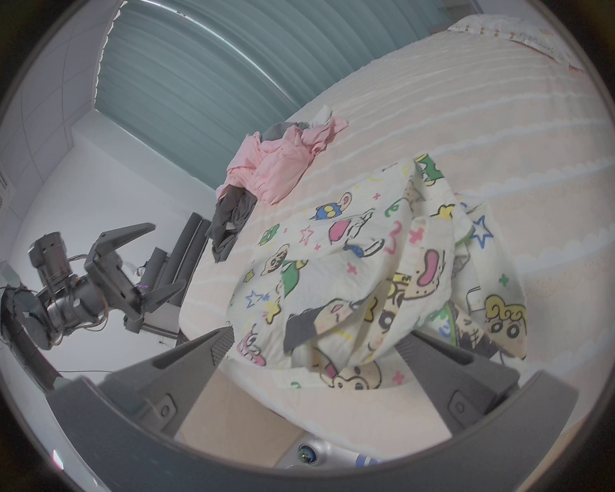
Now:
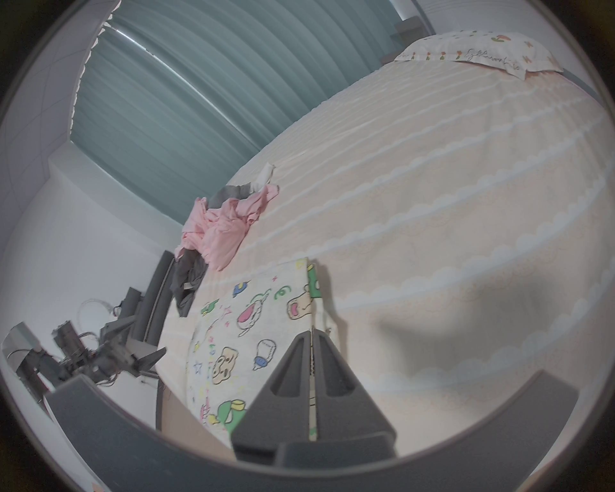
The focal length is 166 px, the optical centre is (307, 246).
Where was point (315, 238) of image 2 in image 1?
[423, 146]
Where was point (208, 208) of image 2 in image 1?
[262, 140]
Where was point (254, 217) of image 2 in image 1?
[321, 146]
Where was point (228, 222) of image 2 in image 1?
[294, 147]
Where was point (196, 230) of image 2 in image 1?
[246, 164]
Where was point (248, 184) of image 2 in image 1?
[306, 123]
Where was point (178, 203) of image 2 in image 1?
[211, 167]
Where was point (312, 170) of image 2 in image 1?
[390, 103]
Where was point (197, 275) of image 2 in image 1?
[242, 215]
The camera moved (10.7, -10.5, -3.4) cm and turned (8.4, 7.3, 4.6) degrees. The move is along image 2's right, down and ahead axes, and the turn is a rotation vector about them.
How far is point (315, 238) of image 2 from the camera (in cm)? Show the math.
Same point in image 1: (423, 146)
Lens distortion: too large to triangulate
Depth ≈ 24.0 cm
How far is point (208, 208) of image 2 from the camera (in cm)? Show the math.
Same point in image 1: (262, 140)
Lens distortion: too large to triangulate
Depth ≈ 47.0 cm
